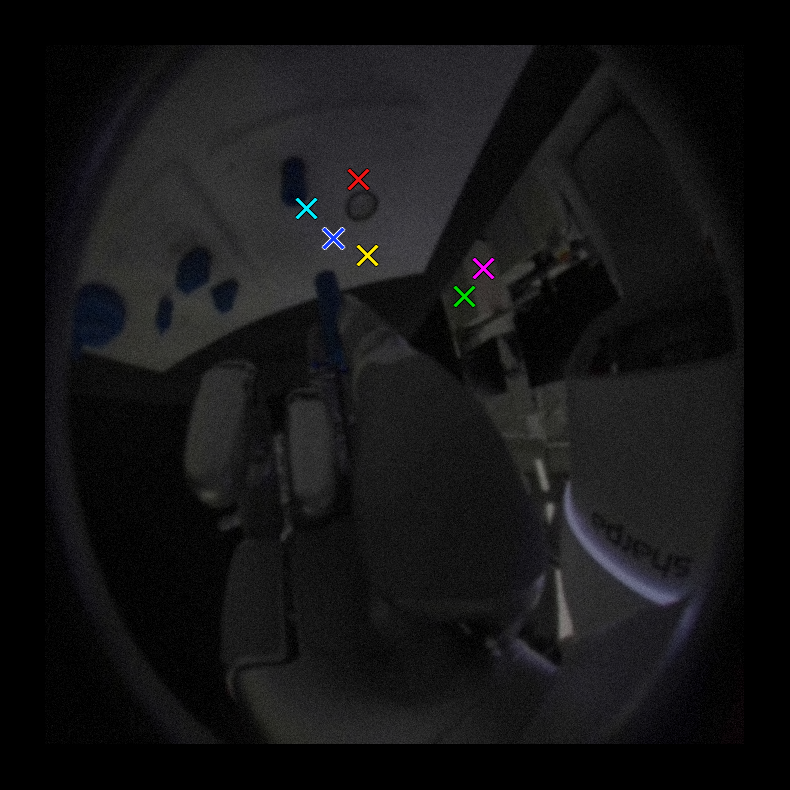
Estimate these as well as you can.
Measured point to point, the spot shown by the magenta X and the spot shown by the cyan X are 1.508 metres apart.
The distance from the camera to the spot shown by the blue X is 0.131 metres.
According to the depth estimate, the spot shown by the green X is 1.261 metres from the camera.
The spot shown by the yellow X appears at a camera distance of 0.167 metres.
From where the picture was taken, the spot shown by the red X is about 0.092 metres away.
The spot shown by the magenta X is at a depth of 1.239 metres.
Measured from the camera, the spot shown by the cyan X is 0.098 metres away.
